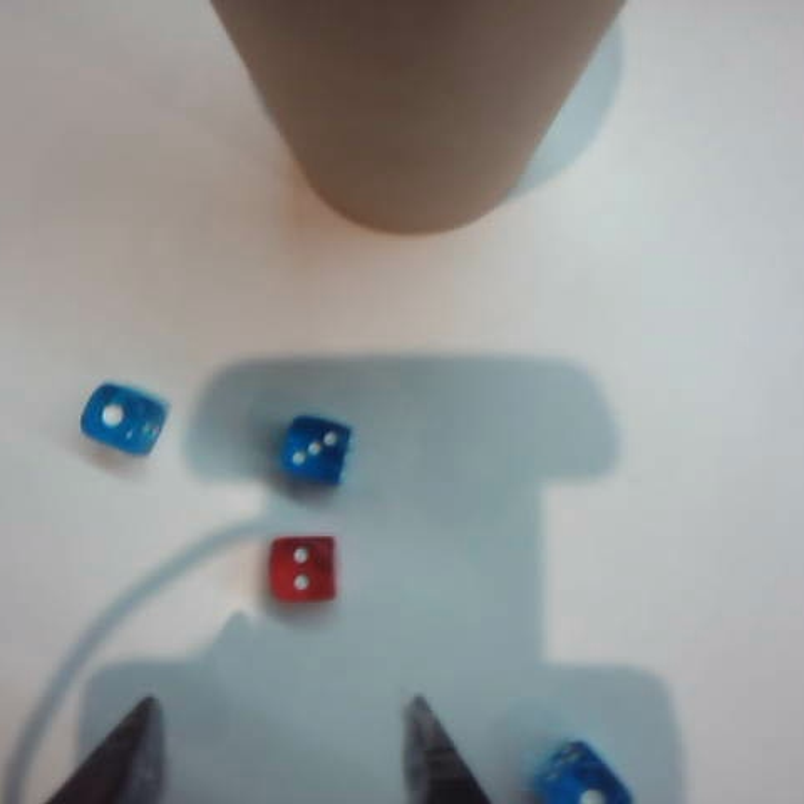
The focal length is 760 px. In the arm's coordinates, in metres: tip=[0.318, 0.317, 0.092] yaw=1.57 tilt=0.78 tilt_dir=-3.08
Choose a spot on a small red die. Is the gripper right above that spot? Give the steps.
Small red die: pixel (302, 570)
Where the gripper would land: (330, 653)
Error right in the picture ≈ -0.005 m
Error up in the picture ≈ 0.016 m
Picture right, in the arm's axes = (cos(yaw), sin(yaw)) = (cos(1.57), sin(1.57)) = (0.001, 1.000)
Picture up, in the arm's axes = (-sin(yaw), cos(yaw)) = (-1.000, 0.001)
Move = error right * picture right + error up * picture up = -0.005 * (0.001, 1.000) + 0.016 * (-1.000, 0.001) = (-0.016, -0.005) m
Target = tip + move = (0.318, 0.317) + (-0.016, -0.005) = (0.302, 0.312) m
Distance to move = sqrt((-0.016)^2 + (-0.005)^2) = 0.017 m
Lined up (within 0.02 m)? 0.017 < 0.02, so yes
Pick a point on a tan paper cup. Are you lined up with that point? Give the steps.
Tan paper cup: pixel (414, 101)
Where the gripper would land: (330, 653)
Error right in the picture ≈ 0.016 m
Error up in the picture ≈ 0.078 m
Picture right, in the arm's axes = (cos(yaw), sin(yaw)) = (cos(1.57), sin(1.57)) = (0.001, 1.000)
Picture up, in the arm's axes = (-sin(yaw), cos(yaw)) = (-1.000, 0.001)
Move = error right * picture right + error up * picture up = 0.016 * (0.001, 1.000) + 0.078 * (-1.000, 0.001) = (-0.078, 0.016) m
Target = tip + move = (0.318, 0.317) + (-0.078, 0.016) = (0.240, 0.333) m
Distance to move = sqrt((-0.078)^2 + 0.016^2) = 0.080 m
Lined up (within 0.02 m)? 0.080 >= 0.02, so no
